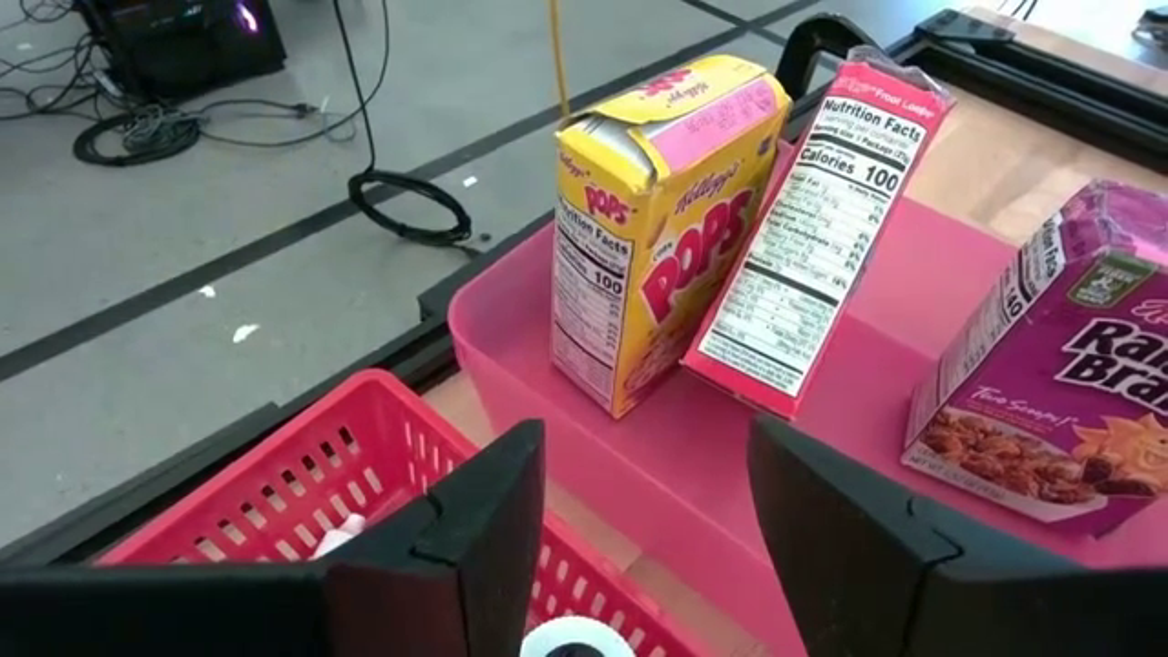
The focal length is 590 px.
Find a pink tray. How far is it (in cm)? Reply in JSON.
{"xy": [550, 373], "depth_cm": 26.6}
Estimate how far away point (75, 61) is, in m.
1.820
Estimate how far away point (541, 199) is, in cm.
163.2
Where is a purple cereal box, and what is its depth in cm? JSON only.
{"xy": [1059, 356], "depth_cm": 18.4}
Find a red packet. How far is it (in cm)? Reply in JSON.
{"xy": [803, 239], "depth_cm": 19.4}
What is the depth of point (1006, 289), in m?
0.199
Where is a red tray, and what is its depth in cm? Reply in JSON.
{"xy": [294, 502], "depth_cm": 18.9}
